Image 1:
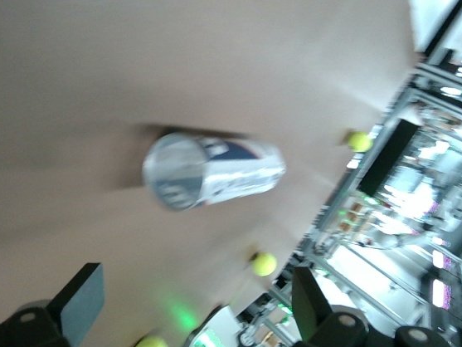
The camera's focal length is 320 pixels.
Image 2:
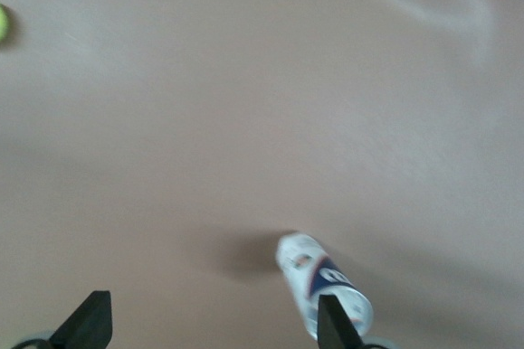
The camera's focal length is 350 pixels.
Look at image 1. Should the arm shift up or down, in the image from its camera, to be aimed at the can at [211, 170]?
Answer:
Up.
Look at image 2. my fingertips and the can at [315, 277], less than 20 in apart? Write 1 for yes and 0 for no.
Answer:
1
